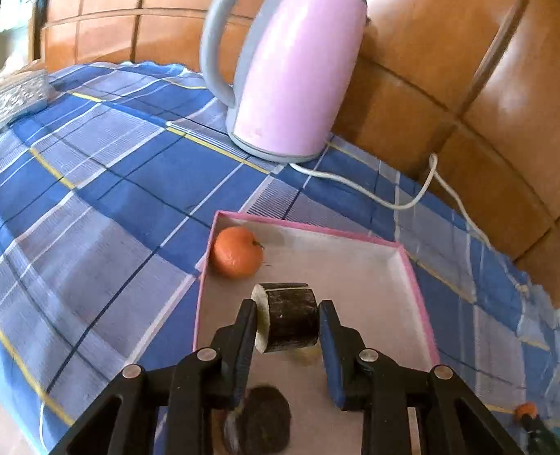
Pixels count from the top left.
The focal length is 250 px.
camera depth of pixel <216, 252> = 17 centimetres
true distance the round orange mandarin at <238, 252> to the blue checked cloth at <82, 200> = 18 centimetres
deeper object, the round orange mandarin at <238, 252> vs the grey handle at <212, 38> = The grey handle
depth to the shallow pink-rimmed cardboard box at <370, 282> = 23 centimetres
